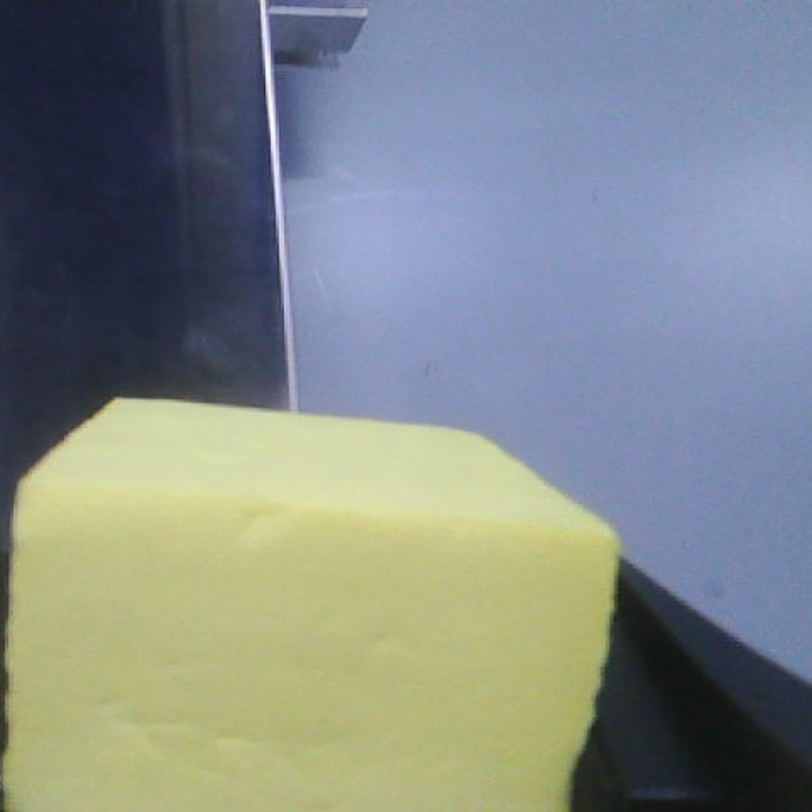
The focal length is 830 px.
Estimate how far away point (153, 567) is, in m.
0.079
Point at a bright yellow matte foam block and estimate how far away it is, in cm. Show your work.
Location: (279, 609)
Opposite edges: (12, 606), (611, 606)
Span in pixels = 611 − 12 = 599 px
Actual span ≈ 5.7 cm
Distance from the camera = focal length × actual span ÷ span in pixels = 830 × 5.7 ÷ 599 = 7.9 cm
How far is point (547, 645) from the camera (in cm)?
8.1
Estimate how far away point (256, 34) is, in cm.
29.4
